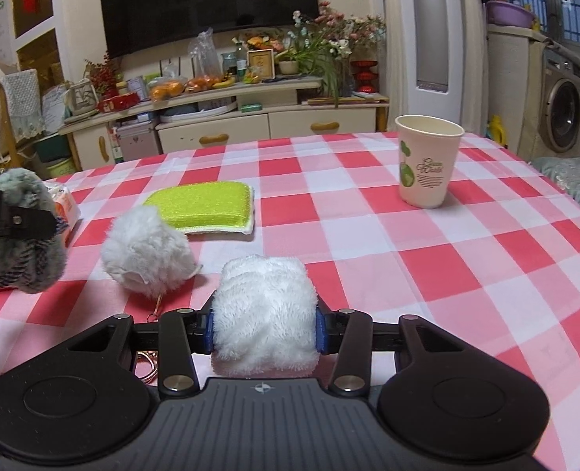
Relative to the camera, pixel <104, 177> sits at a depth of 39 centimetres.
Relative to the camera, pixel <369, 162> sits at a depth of 35 centimetres.
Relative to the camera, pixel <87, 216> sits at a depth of 29 centimetres.
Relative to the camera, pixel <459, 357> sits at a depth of 6 centimetres.
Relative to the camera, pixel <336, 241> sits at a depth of 23 centimetres.
